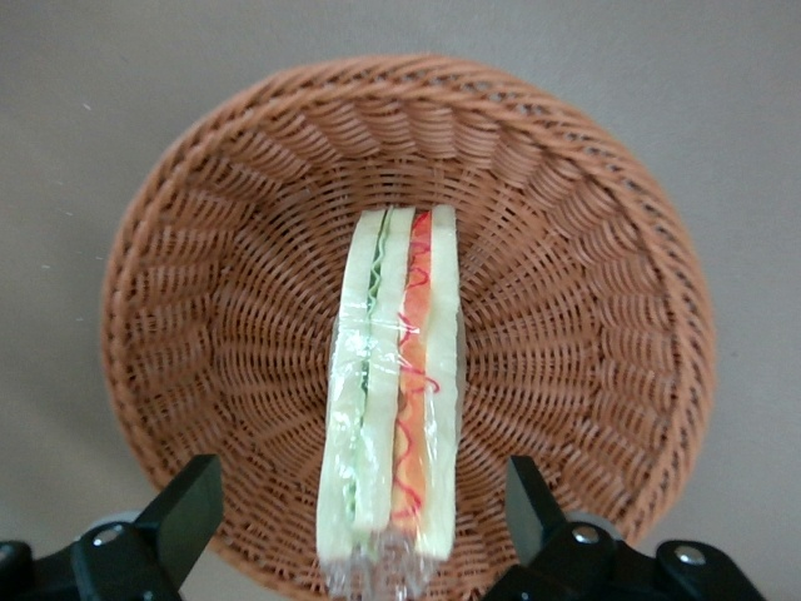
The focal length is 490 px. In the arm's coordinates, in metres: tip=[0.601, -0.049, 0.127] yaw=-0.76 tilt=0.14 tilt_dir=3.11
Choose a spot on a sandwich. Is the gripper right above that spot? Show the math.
Sandwich: at (389, 400)
Going straight down, the gripper lands at: (373, 442)
Error right in the picture ~ 0.005 m
Error up in the picture ~ 0.011 m
Picture right, in the arm's axes = (cos(yaw), sin(yaw)) = (cos(-0.76), sin(-0.76)) = (0.725, -0.689)
Picture up, in the arm's axes = (-sin(yaw), cos(yaw)) = (0.689, 0.725)
Move = error right * picture right + error up * picture up = 0.005 * (0.725, -0.689) + 0.011 * (0.689, 0.725) = (0.011, 0.005) m
Target = tip + move = (0.601, -0.049) + (0.011, 0.005) = (0.612, -0.044) m
Distance to move = sqrt(0.011**2 + 0.005**2) = 0.012 m
Lined up (within 0.02 m)? 0.012 < 0.02, so yes
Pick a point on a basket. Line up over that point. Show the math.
Basket: at (225, 314)
Going straight down, the gripper lands at: (373, 442)
Error right in the picture ~ -0.101 m
Error up in the picture ~ 0.017 m
Picture right, in the arm's axes = (cos(yaw), sin(yaw)) = (cos(-0.76), sin(-0.76)) = (0.725, -0.689)
Picture up, in the arm's axes = (-sin(yaw), cos(yaw)) = (0.689, 0.725)
Move = error right * picture right + error up * picture up = -0.101 * (0.725, -0.689) + 0.017 * (0.689, 0.725) = (-0.062, 0.082) m
Target = tip + move = (0.601, -0.049) + (-0.062, 0.082) = (0.539, 0.033) m
Distance to move = sqrt((-0.062)**2 + 0.082**2) = 0.103 m
Lined up already (within 0.02 m)? 0.103 >= 0.02, so no
